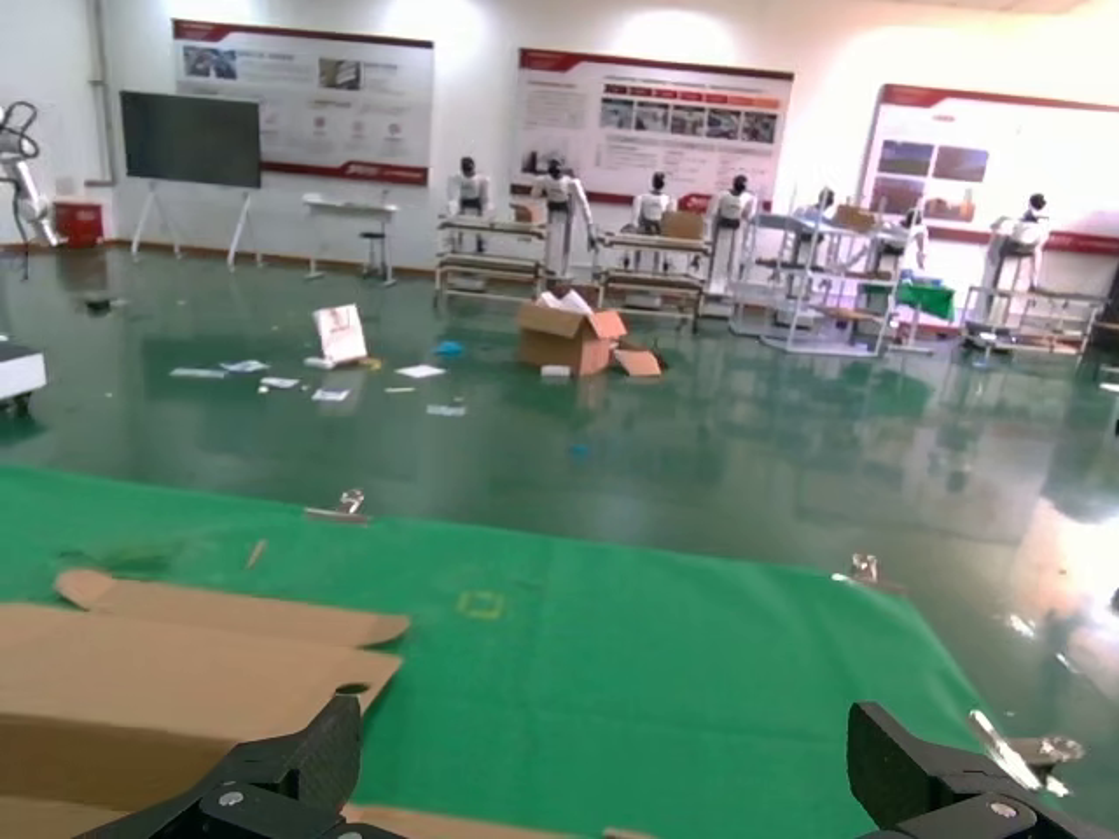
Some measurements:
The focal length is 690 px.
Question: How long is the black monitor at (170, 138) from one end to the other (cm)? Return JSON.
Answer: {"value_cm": 134.4}

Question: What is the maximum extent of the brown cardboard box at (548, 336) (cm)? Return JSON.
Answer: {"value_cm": 59.4}

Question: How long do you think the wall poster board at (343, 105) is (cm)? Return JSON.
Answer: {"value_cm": 262.6}

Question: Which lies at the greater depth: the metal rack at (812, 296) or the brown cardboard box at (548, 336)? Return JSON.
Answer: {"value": "metal rack"}

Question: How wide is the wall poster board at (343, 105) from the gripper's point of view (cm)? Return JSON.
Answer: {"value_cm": 140.7}

